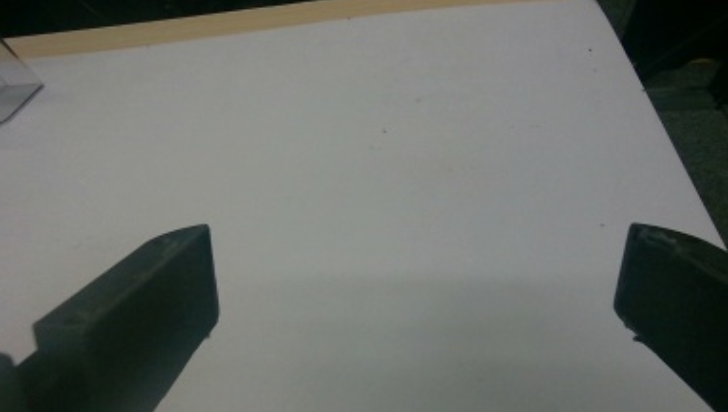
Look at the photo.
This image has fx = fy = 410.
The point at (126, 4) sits 1.34m from the camera.
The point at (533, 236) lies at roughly 0.20m from the camera.
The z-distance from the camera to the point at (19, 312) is 0.22m.
